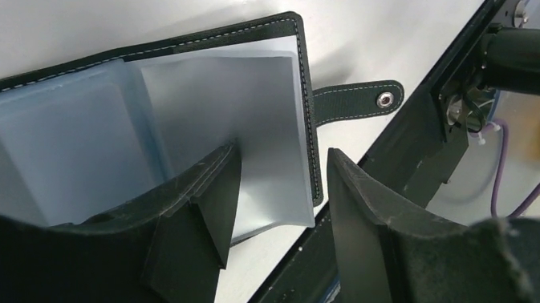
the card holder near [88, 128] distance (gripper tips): 2.9 in.
